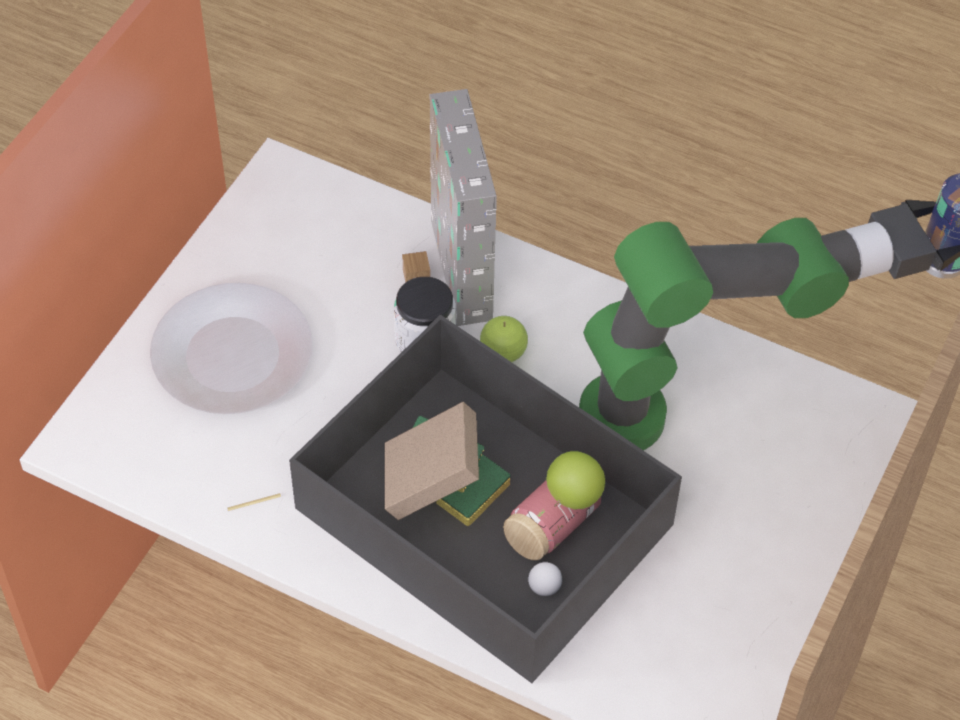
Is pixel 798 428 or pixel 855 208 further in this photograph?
pixel 855 208

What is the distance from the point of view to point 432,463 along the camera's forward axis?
2.52 m

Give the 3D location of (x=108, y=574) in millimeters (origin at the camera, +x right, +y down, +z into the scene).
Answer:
(-626, 361, 3386)

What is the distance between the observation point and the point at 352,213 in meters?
2.95

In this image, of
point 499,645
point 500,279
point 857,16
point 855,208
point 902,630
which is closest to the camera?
point 499,645

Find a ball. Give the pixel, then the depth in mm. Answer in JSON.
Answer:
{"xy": [545, 579], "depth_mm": 2548}

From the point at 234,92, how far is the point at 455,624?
1.89 meters

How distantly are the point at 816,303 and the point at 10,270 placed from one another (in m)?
1.07

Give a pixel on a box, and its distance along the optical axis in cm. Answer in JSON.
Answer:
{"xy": [462, 205], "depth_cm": 261.6}

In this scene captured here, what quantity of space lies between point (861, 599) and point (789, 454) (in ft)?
0.84

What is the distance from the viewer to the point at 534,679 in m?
2.51

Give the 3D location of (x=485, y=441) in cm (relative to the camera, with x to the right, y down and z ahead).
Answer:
(0.7, 11.0, 271.5)

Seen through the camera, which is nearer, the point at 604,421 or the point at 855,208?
the point at 604,421

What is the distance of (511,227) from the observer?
3.94m

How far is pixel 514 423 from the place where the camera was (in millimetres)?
2733

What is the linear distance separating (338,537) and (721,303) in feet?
4.67

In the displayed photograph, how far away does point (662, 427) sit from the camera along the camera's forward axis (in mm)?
2709

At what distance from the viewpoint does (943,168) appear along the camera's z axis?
13.269 feet

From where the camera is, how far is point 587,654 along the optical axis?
2.54 m
